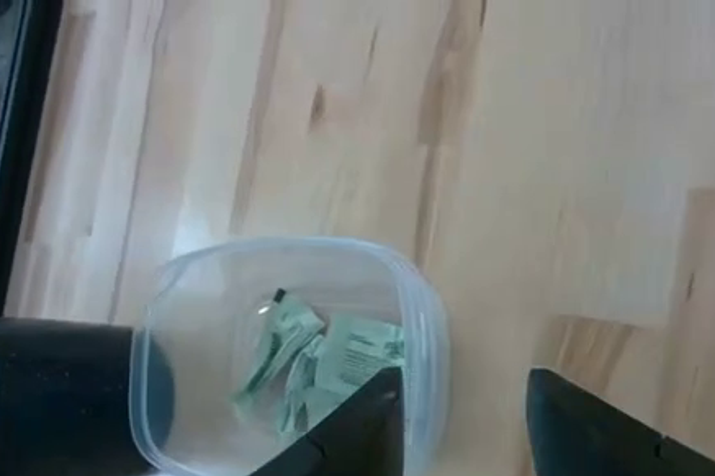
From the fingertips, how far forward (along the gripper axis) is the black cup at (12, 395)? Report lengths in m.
0.095m.
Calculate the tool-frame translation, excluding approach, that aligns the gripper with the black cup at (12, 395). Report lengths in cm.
Left 18.0cm, down 5.7cm.
